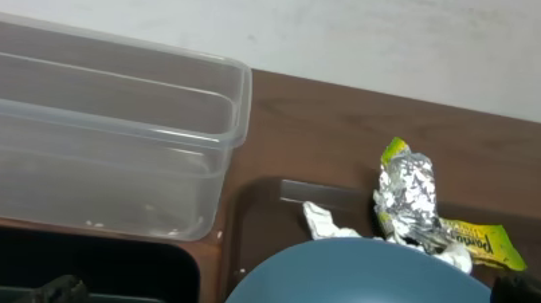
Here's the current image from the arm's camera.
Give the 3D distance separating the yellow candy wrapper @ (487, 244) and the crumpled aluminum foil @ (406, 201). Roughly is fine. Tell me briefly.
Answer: Looks like 9 cm.
